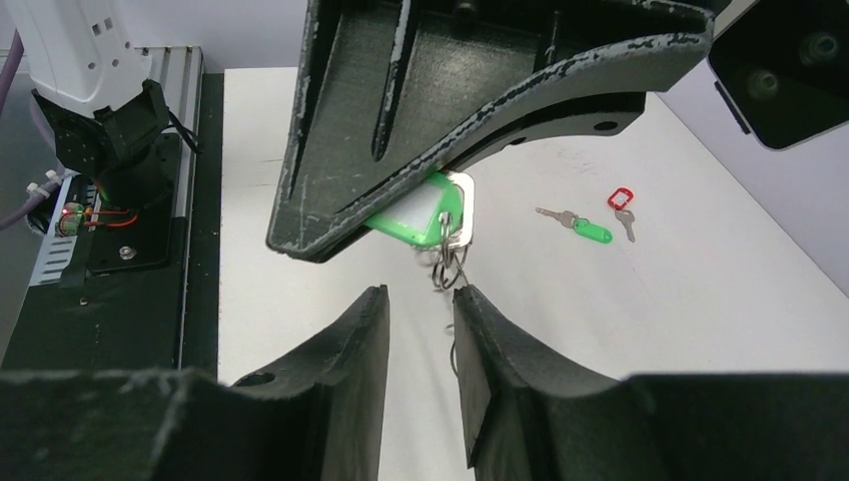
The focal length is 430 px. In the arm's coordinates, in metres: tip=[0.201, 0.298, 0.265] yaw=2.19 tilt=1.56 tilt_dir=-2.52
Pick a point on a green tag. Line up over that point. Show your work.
Green tag: pixel (407, 220)
Where the gripper would land: (386, 463)
Error right in the picture: about -0.008 m, after correcting for the viewing angle (in raw pixels, the point is right of the landing spot)
Error up in the picture: about 0.004 m
Picture right, in the arm's axes = (cos(yaw), sin(yaw)) = (cos(2.19), sin(2.19)) = (-0.580, 0.814)
Picture up, in the arm's axes = (-sin(yaw), cos(yaw)) = (-0.814, -0.580)
Move = error right * picture right + error up * picture up = -0.008 * (-0.580, 0.814) + 0.004 * (-0.814, -0.580) = (0.001, -0.009) m
Target = tip + move = (0.201, 0.298) + (0.001, -0.009) = (0.202, 0.289) m
Distance to move = sqrt(0.001^2 + (-0.009)^2) = 0.009 m
Lined up before the move (within 0.02 m)? 0.009 < 0.02, so yes
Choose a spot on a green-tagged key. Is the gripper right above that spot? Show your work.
Green-tagged key: pixel (591, 230)
Where the gripper would land: (386, 463)
Error right in the picture: about 0.231 m
Error up in the picture: about 0.262 m
Picture right, in the arm's axes = (cos(yaw), sin(yaw)) = (cos(2.19), sin(2.19)) = (-0.580, 0.814)
Picture up, in the arm's axes = (-sin(yaw), cos(yaw)) = (-0.814, -0.580)
Move = error right * picture right + error up * picture up = 0.231 * (-0.580, 0.814) + 0.262 * (-0.814, -0.580) = (-0.347, 0.036) m
Target = tip + move = (0.201, 0.298) + (-0.347, 0.036) = (-0.146, 0.334) m
Distance to move = sqrt((-0.347)^2 + 0.036^2) = 0.349 m
Lined up (within 0.02 m)? 0.349 >= 0.02, so no
